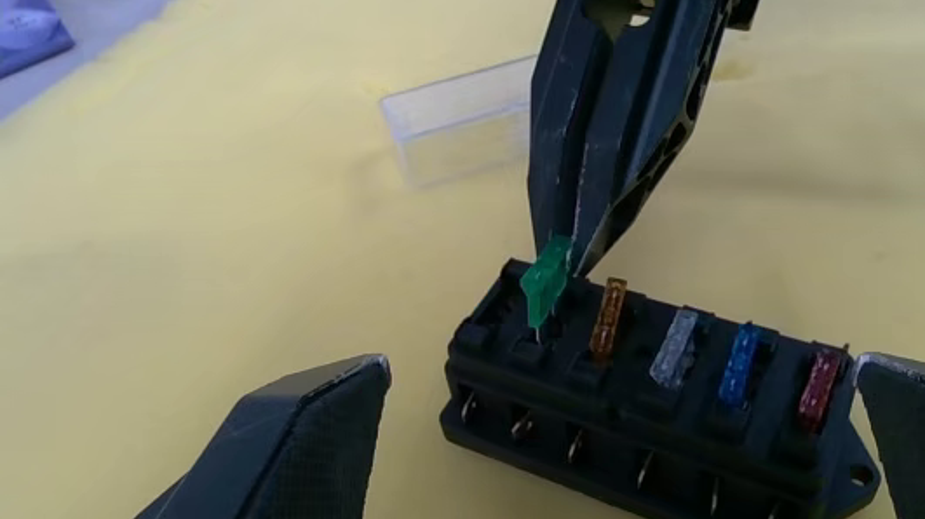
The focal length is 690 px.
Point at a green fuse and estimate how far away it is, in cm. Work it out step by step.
Position in the image: (544, 281)
Edge pixels: (528, 310), (568, 238)
Apparent size = sqrt((568 - 528)**2 + (310 - 238)**2) = 82 px
True size ~ 1.8 cm
Depth = focal length * true size / apparent size = 690 * 1.8 / 82 = 15.1 cm
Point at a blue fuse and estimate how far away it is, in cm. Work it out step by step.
Position in the image: (737, 371)
Edge pixels: (728, 406), (749, 325)
Apparent size = sqrt((749 - 728)**2 + (406 - 325)**2) = 84 px
True size ~ 1.9 cm
Depth = focal length * true size / apparent size = 690 * 1.9 / 84 = 15.6 cm
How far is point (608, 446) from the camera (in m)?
0.163
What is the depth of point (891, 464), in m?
0.094
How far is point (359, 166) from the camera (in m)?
0.275
